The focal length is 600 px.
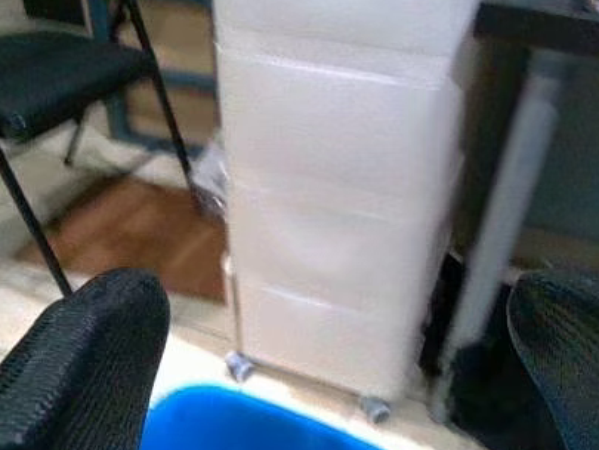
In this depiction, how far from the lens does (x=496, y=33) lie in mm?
555

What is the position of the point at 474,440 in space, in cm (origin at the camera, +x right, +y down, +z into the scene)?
(27.4, 34.0, 93.4)

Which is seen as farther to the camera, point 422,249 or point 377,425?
point 377,425

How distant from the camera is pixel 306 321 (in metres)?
0.916

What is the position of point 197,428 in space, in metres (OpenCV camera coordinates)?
(-0.103, 0.206, 0.602)

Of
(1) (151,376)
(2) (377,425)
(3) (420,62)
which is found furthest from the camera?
(2) (377,425)

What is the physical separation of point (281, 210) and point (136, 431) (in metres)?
0.737

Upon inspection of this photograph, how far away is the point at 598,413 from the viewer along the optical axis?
0.077 metres

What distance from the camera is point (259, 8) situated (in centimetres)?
67.8

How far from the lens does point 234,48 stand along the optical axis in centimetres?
71.7

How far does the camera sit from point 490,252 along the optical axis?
2.498 ft

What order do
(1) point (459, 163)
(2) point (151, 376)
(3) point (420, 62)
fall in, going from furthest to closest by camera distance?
(1) point (459, 163) > (3) point (420, 62) > (2) point (151, 376)

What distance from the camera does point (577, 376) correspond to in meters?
0.081

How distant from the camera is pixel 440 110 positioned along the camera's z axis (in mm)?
662

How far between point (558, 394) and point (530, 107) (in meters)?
0.611

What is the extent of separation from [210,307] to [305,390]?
26.6 centimetres

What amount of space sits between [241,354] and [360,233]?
351 millimetres

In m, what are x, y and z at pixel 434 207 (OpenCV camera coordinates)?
(0.166, -0.020, 0.748)

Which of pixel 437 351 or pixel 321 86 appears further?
pixel 437 351

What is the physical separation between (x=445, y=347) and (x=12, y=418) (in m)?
0.872

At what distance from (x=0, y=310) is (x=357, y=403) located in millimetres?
703

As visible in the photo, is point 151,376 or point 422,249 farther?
point 422,249

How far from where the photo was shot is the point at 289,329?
3.075ft
